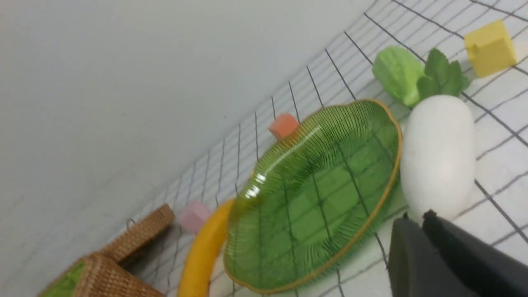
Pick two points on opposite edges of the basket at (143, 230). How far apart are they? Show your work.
Actual span ≈ 4.0 cm
Edge pixels: (132, 225), (146, 244)
Span in pixels = √((146 - 132)² + (244 - 225)²) = 24 px
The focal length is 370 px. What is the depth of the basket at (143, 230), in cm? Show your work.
Depth = focal length · actual span / span in pixels = 370 · 4.0 / 24 = 61.7 cm
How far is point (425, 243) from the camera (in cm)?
9.1
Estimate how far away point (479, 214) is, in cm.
28.8
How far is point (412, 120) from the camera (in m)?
0.334
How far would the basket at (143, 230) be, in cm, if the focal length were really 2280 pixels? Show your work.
Depth = focal length · actual span / span in pixels = 2280 · 4.0 / 24 = 380.0 cm
